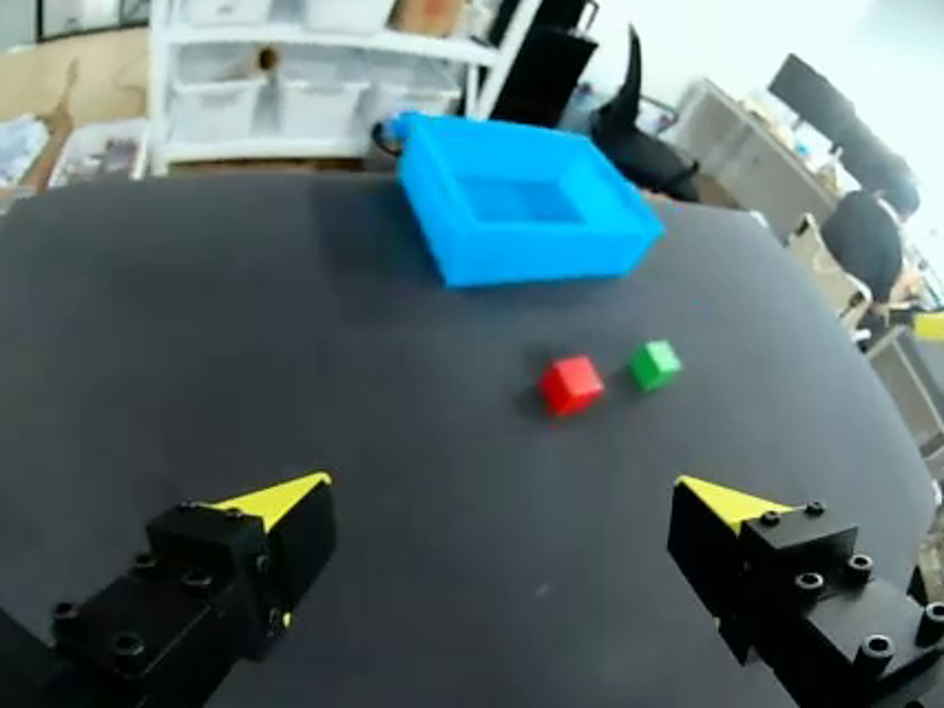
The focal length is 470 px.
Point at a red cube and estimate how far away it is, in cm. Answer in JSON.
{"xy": [573, 388], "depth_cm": 32.8}
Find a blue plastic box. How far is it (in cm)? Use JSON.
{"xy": [518, 202], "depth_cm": 50.6}
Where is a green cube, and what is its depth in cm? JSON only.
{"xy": [655, 366], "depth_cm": 38.4}
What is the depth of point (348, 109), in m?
1.358
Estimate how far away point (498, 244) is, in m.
0.366
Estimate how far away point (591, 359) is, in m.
0.396
